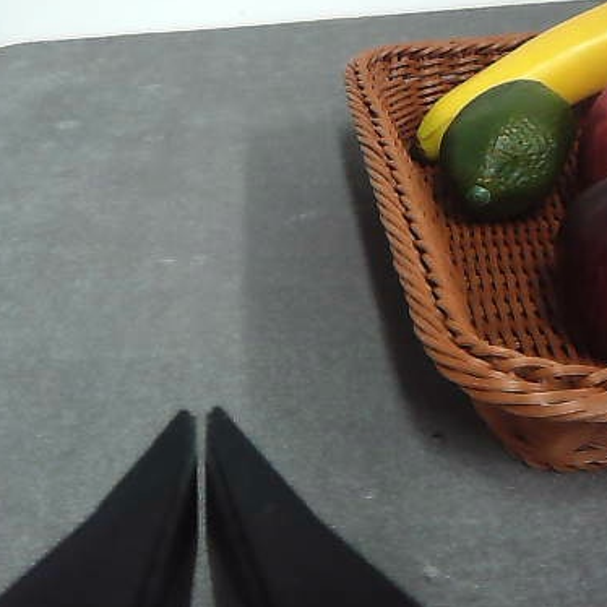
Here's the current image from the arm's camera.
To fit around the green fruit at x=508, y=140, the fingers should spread 2.5 inches.
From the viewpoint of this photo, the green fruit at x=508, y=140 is 13.0 inches away.
